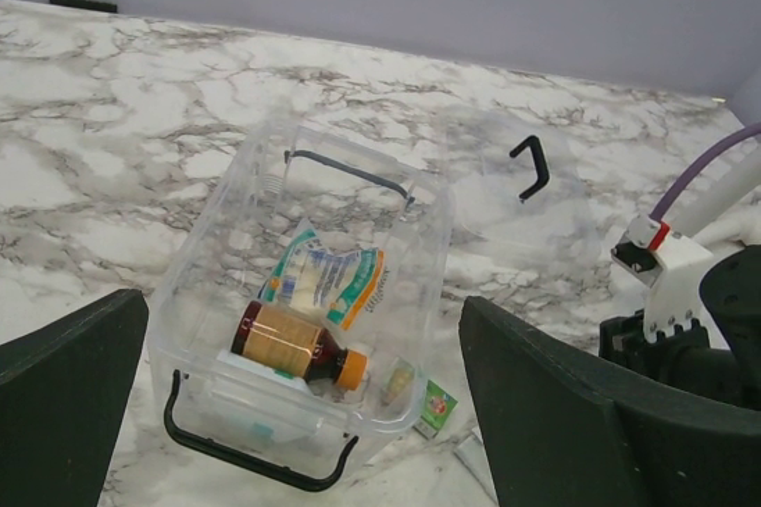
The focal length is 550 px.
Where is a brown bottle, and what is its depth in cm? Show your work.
Location: (275, 338)
Edge pixels: (239, 323), (363, 373)
Size in pixels = √((363 - 239)² + (373 - 323)²) = 134 px
Actual size ≈ 9.9 cm
Distance = focal length × actual size / size in pixels = 550 × 9.9 / 134 = 40.6 cm
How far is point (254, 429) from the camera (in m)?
0.359
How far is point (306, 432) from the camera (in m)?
0.302
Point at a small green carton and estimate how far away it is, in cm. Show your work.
Location: (438, 407)
Edge pixels: (419, 431), (443, 391)
Size in pixels = √((443 - 419)² + (431 - 391)²) = 47 px
Actual size ≈ 3.6 cm
Distance = focal length × actual size / size in pixels = 550 × 3.6 / 47 = 42.1 cm
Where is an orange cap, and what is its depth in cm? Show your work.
Location: (354, 363)
Edge pixels: (346, 388), (360, 353)
Size in pixels = √((360 - 346)² + (388 - 353)²) = 38 px
Actual size ≈ 2.8 cm
Distance = focal length × actual size / size in pixels = 550 × 2.8 / 38 = 40.5 cm
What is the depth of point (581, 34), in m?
0.782
